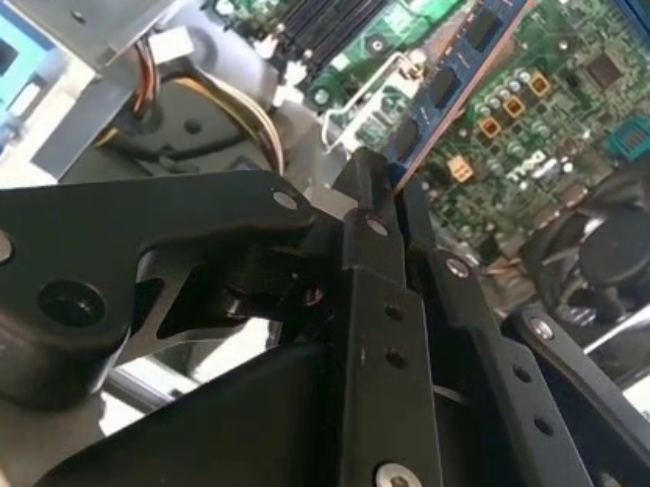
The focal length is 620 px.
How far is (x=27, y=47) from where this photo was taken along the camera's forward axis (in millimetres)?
188

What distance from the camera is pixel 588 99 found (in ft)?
1.160

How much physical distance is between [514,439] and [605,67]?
32.5cm

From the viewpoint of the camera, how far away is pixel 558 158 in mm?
374

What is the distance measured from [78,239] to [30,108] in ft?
0.493

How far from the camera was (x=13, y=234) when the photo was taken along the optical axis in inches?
2.98

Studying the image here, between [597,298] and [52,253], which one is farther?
[597,298]

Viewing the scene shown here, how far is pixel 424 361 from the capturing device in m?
0.084

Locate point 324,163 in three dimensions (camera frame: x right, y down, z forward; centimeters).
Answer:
(0.0, -4.3, 33.1)

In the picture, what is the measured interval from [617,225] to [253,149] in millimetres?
212

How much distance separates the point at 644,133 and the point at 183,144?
27.6cm

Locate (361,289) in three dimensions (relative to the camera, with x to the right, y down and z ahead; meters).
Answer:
(0.006, 0.007, 0.093)

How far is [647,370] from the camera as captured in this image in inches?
10.43

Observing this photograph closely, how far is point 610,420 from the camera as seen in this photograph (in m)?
0.094

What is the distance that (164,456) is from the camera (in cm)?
6.5

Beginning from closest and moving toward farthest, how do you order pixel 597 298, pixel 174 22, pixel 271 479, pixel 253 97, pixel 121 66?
pixel 271 479, pixel 597 298, pixel 121 66, pixel 174 22, pixel 253 97

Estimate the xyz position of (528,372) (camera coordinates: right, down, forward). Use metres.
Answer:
(0.030, 0.019, 0.090)

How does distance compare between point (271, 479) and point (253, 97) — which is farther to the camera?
point (253, 97)

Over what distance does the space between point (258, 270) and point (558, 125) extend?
309 mm

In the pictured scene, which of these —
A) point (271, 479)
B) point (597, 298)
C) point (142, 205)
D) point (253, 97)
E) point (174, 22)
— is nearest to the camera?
point (271, 479)

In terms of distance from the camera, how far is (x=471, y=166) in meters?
0.375

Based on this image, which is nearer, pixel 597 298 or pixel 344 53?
pixel 597 298

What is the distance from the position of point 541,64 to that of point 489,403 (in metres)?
0.305
